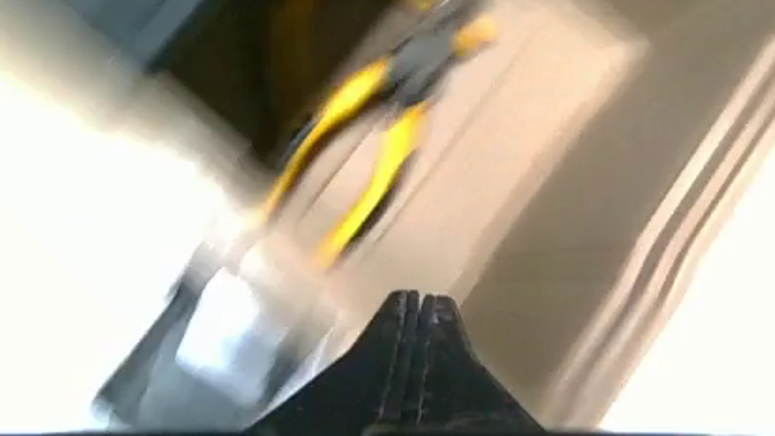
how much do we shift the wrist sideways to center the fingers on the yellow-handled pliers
0.8 inches left
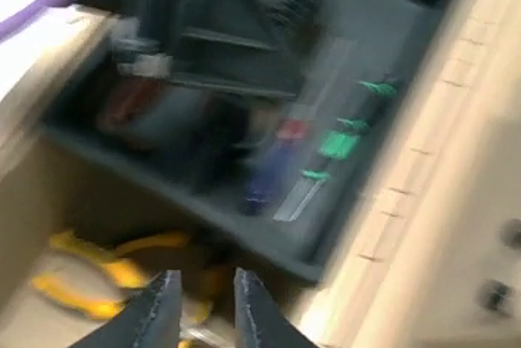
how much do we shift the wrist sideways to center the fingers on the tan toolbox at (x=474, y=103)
6.3 inches right
